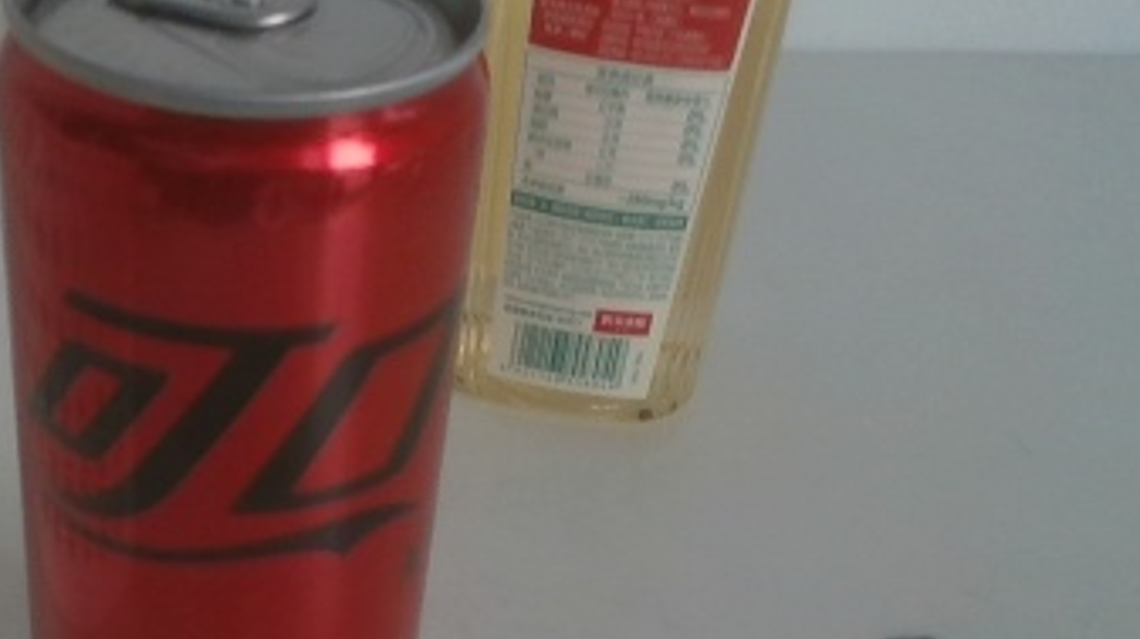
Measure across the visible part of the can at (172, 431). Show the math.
True size ≈ 5.2 cm
Opposite edges: (18, 431), (444, 431)
Size in the image = 444 - 18 = 426 px
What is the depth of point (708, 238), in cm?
33.4
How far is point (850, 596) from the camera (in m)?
0.316
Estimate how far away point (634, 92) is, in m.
0.311
